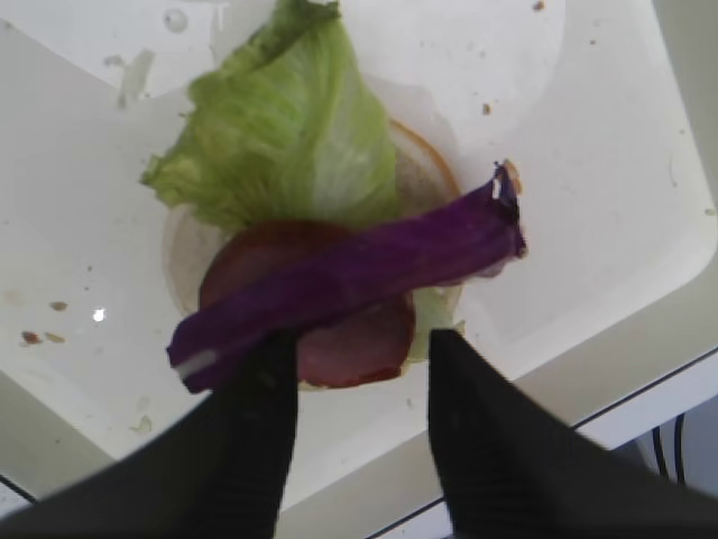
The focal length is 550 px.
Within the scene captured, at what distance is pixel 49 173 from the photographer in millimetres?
156

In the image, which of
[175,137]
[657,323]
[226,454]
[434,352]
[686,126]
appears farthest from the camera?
[657,323]

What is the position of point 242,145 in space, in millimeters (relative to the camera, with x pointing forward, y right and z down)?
(139, -30, -25)

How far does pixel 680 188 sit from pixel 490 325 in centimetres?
8.0

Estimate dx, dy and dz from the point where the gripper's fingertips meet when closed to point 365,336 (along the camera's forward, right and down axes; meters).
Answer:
(0.019, 0.000, -0.004)

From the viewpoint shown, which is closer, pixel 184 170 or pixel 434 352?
pixel 434 352

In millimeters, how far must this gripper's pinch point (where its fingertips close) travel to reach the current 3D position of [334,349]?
25

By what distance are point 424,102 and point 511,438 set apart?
0.111 meters

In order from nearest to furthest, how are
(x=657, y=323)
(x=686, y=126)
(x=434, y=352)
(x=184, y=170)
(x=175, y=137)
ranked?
1. (x=434, y=352)
2. (x=184, y=170)
3. (x=175, y=137)
4. (x=686, y=126)
5. (x=657, y=323)

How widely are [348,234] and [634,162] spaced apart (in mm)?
108

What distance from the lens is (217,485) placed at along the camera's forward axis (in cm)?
6.3

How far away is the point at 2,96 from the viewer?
0.478ft

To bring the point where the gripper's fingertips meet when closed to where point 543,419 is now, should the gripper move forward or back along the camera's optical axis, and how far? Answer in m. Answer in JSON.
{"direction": "back", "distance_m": 0.040}

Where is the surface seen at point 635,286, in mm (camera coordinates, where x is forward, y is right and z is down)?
(206, 103, 16)

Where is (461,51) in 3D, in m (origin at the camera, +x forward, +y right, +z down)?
(0.157, 0.029, -0.055)

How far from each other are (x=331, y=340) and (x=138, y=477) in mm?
79

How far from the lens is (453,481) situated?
0.323 feet

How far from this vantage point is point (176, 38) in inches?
5.72

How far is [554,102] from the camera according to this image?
0.168m

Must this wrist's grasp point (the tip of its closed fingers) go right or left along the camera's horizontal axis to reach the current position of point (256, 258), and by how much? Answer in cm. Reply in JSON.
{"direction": "left", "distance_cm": 2.6}

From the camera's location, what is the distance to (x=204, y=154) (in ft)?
0.439

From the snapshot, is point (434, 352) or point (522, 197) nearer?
point (434, 352)

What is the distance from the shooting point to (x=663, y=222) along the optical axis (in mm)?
195

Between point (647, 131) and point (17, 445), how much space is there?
227 millimetres

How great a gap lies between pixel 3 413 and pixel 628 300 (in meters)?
0.221

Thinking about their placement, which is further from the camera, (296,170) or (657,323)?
(657,323)

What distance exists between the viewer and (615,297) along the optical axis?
0.207m
